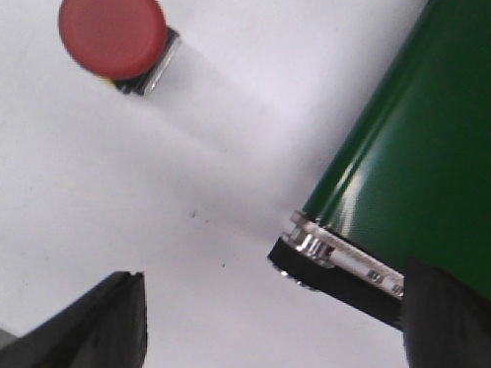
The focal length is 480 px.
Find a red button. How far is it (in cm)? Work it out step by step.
Pixel: (111, 23)
Edges: (59, 27), (166, 27)
Size in pixels = 166 − 59 = 107 px
Physical size ≈ 3.7 cm
Distance = focal length × physical size ÷ size in pixels = 480 × 3.7 ÷ 107 = 16.6 cm
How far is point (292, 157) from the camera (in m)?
0.267
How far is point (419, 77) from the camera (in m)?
0.201
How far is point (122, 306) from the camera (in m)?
0.101
